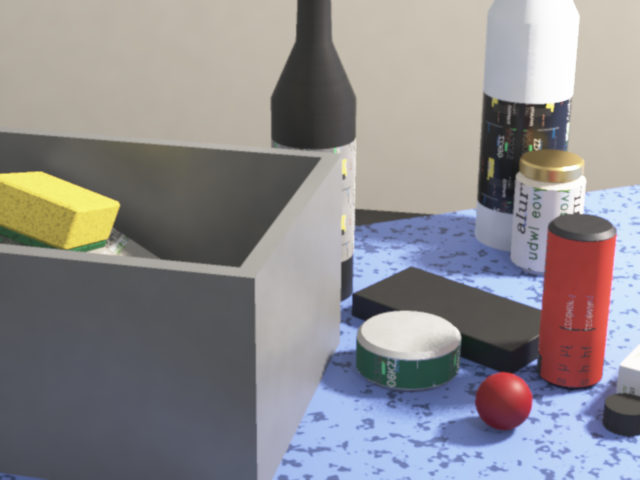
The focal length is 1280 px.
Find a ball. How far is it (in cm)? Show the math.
Pixel: (503, 401)
Edge pixels: (475, 401), (532, 401)
Size in the image = 532 − 475 = 57 px
Real size ≈ 4.2 cm
Distance = focal length × real size / size in the image = 1280 × 4.2 / 57 = 94.3 cm
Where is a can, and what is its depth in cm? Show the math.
Pixel: (576, 300)
Edge pixels: (569, 389), (583, 213)
Size in the image = √((583 − 569)² + (389 − 213)²) = 177 px
Real size ≈ 14.1 cm
Distance = focal length × real size / size in the image = 1280 × 14.1 / 177 = 102.0 cm
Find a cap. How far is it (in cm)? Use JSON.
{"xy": [622, 414], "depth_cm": 95.4}
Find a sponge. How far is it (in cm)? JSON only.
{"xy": [54, 213], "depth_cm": 91.0}
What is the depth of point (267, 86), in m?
3.615
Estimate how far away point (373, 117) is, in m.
3.591
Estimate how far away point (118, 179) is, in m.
1.079
